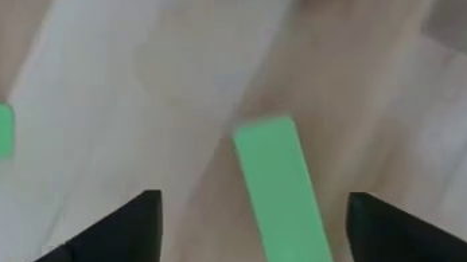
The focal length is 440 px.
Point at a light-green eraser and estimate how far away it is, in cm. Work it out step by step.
Position in the image: (284, 204)
Edge pixels: (254, 210), (314, 193)
Size in pixels = √((314 − 254)² + (210 − 193)²) = 62 px
Physical size ≈ 2.0 cm
Depth = focal length × physical size / size in pixels = 440 × 2.0 / 62 = 14.2 cm
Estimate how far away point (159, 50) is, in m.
0.163
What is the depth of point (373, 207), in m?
0.093
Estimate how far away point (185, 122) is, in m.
0.161
